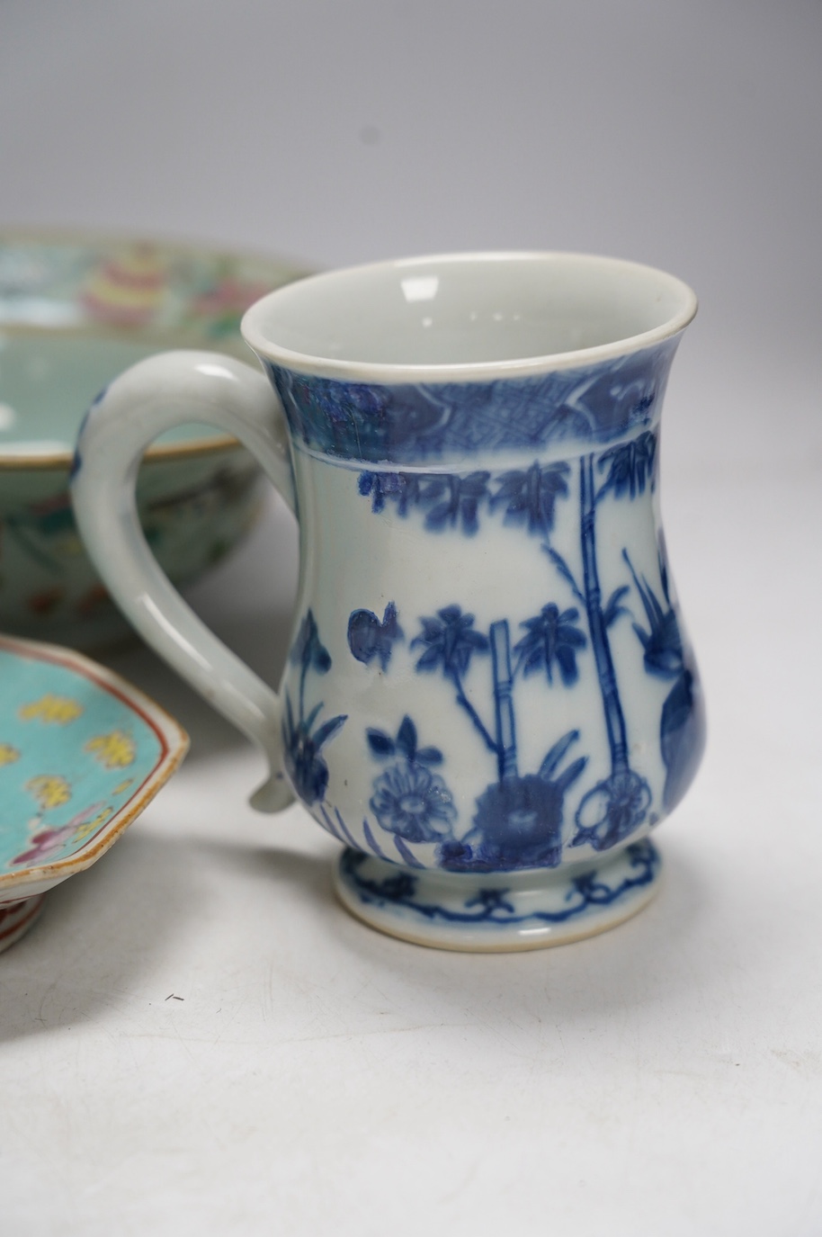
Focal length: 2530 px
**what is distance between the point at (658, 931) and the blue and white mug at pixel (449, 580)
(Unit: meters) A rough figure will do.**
approx 0.09 meters

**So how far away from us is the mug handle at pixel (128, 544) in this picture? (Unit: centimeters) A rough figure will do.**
52 centimeters from the camera.

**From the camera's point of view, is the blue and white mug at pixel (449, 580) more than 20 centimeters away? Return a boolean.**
True

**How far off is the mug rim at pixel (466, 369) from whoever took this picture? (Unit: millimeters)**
445 millimeters.

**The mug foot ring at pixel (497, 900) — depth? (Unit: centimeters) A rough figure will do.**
About 50 centimeters from the camera.

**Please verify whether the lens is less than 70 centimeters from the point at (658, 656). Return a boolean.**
True

